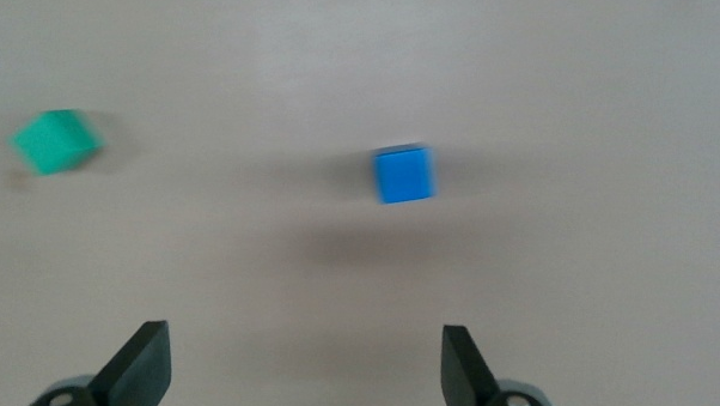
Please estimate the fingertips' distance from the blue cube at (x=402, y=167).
Looks like 300 millimetres.
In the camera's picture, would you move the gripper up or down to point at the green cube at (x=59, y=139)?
Direction: up.
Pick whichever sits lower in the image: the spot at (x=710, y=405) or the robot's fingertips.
The spot at (x=710, y=405) is lower in the image.
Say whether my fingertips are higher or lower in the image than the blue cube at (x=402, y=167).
In the image, the fingertips appear lower than the blue cube at (x=402, y=167).
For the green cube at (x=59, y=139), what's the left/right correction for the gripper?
It comes to 265 millimetres left.
